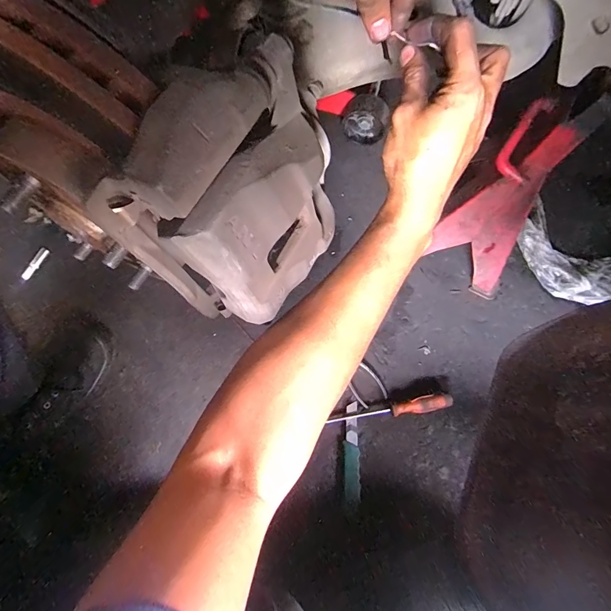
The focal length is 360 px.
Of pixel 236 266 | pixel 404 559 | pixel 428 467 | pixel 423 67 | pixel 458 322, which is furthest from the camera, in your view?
pixel 458 322

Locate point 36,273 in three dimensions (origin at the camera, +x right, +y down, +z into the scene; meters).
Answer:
(-0.494, -0.058, 0.656)

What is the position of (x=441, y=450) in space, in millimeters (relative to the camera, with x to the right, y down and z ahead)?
(236, 250, 619)

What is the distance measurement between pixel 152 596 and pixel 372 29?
401 millimetres

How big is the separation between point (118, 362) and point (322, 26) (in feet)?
1.898

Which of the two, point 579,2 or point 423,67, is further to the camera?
point 579,2

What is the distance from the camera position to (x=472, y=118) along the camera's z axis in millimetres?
262

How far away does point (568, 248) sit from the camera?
0.727 meters

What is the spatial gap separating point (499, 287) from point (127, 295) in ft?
2.332

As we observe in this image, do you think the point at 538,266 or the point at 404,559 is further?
the point at 538,266

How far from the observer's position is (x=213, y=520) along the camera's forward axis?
220 millimetres

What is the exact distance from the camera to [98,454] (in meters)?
0.578

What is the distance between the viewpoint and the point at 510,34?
38.9 cm

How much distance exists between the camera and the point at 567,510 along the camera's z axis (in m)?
0.450

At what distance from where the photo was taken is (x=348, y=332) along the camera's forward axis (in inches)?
10.84

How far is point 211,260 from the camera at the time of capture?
20.3cm

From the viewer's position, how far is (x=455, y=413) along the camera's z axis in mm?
619

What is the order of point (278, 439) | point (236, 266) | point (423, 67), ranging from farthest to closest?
point (423, 67)
point (278, 439)
point (236, 266)

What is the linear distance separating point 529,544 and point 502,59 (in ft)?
1.658

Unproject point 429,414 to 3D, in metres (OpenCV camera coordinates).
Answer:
(0.219, 0.194, 0.632)

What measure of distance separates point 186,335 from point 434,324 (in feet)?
1.516

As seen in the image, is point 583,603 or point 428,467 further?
point 428,467

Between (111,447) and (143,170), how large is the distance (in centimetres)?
56.2
